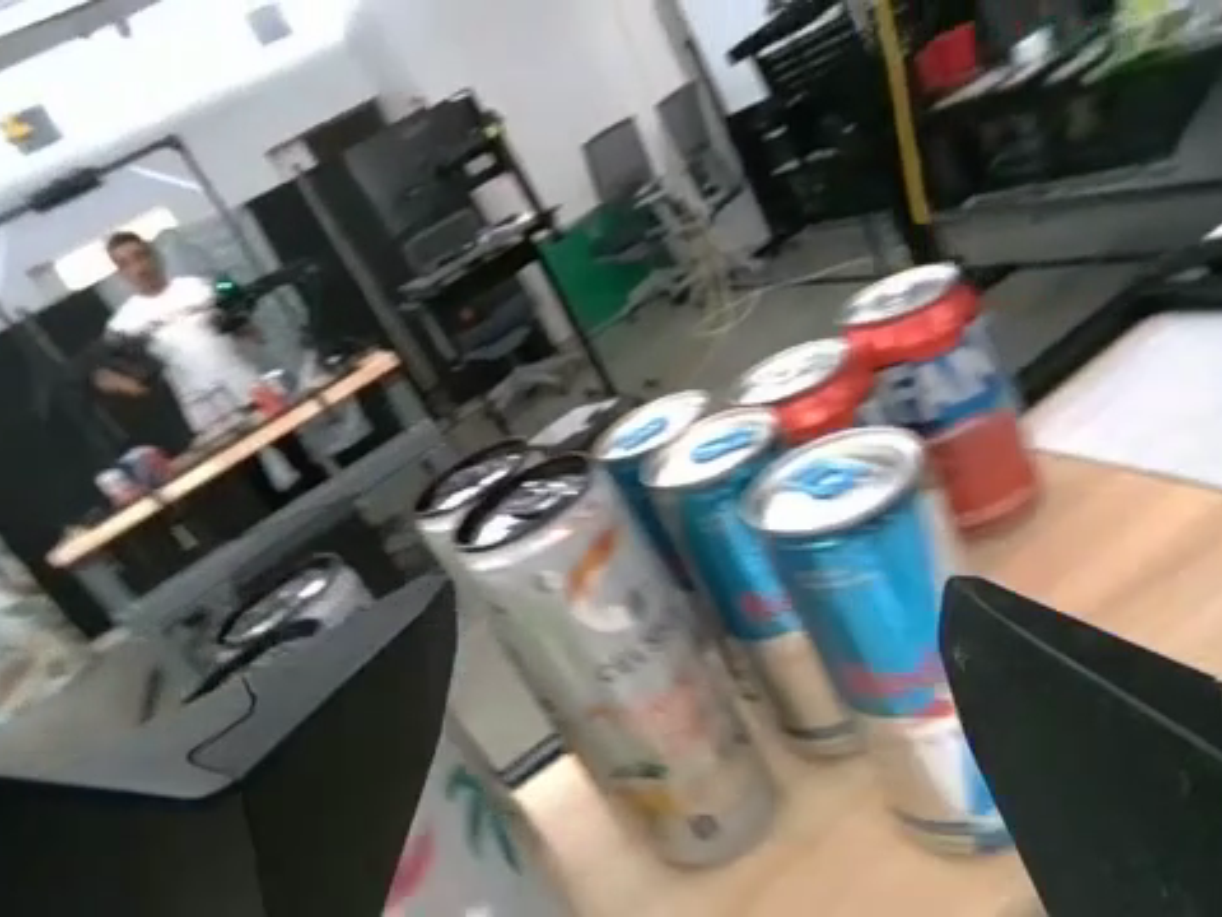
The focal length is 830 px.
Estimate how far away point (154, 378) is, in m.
3.165
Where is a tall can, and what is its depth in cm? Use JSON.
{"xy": [843, 510], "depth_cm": 21.6}
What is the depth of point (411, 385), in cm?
328.4
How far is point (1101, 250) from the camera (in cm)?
272.3
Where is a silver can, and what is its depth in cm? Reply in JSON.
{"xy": [701, 472], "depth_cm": 28.7}
